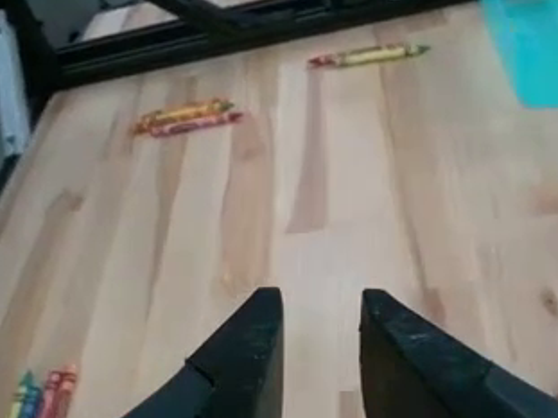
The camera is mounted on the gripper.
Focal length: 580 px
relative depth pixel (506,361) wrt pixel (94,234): -16.5 cm
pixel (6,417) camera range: 37.6 cm
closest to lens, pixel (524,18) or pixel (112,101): pixel (524,18)
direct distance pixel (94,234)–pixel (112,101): 20.6 cm
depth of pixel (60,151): 59.0 cm
